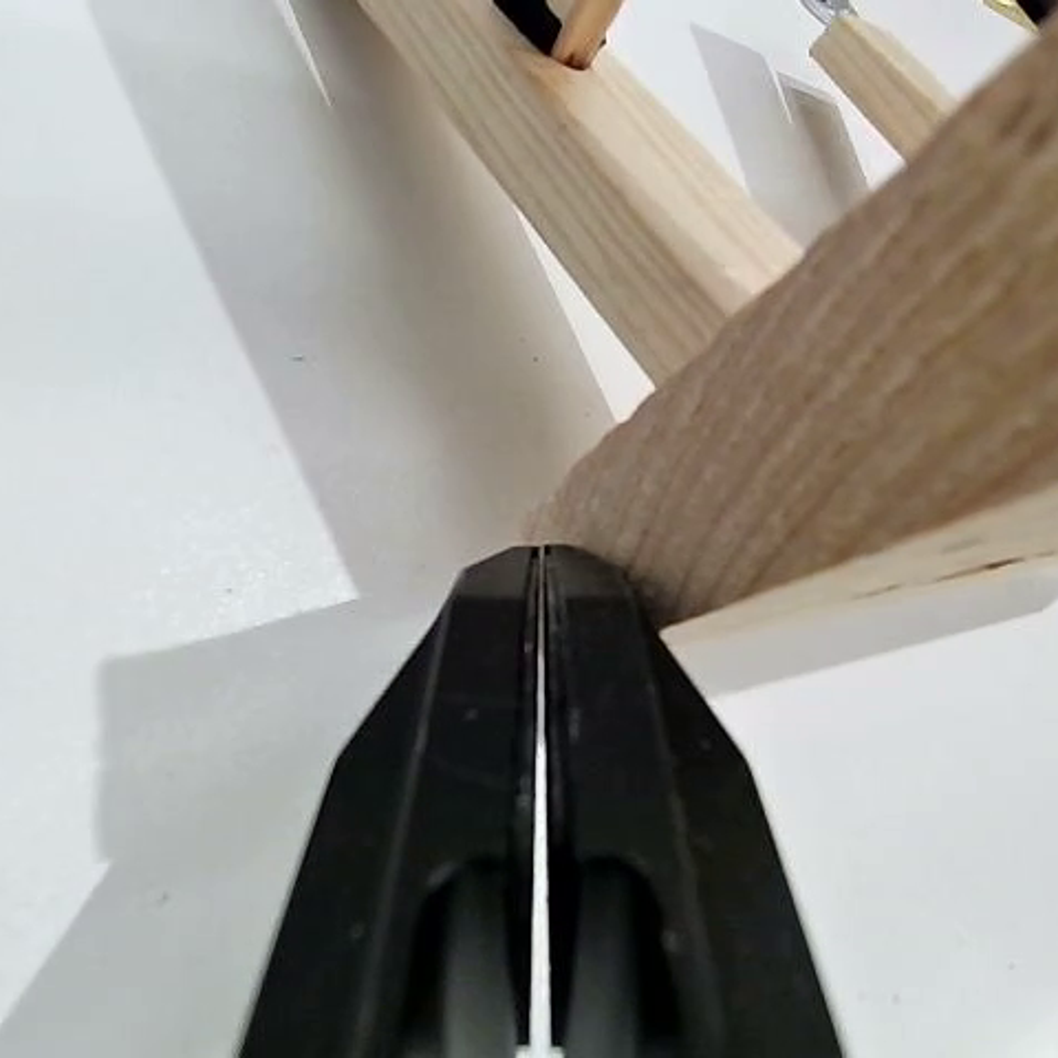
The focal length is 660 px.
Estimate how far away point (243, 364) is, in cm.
12.6
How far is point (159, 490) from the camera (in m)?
0.110
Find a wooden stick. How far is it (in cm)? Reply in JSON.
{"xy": [668, 247], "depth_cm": 11.2}
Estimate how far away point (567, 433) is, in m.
0.157
